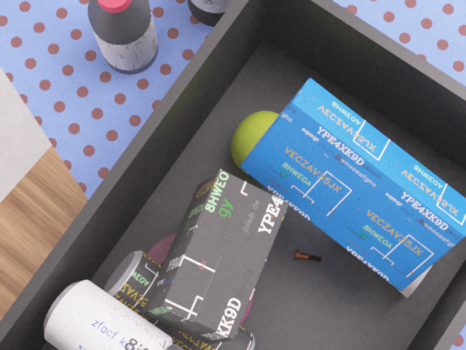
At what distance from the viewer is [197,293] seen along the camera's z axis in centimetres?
84.7

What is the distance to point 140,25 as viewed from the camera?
3.111 feet

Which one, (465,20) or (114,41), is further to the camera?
(465,20)

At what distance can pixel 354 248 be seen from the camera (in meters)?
0.91

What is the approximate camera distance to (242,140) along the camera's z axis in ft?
3.21

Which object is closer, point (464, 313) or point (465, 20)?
point (464, 313)

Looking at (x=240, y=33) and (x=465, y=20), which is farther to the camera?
(x=465, y=20)

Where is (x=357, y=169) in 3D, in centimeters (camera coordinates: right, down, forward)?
(10.0, -0.4, 86.2)

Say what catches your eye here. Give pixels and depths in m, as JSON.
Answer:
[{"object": "box", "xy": [357, 186], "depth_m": 0.872}]

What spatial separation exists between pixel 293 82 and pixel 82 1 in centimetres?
22.6

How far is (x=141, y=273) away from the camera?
2.965ft

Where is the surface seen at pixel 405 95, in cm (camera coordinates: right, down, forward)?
(15.3, -7.0, 94.7)

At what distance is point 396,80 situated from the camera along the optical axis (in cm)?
92.9

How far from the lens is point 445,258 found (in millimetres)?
1012

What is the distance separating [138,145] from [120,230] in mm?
153

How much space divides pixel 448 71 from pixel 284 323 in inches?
11.64

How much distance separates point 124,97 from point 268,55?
0.484ft

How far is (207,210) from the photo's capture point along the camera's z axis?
86.3 cm
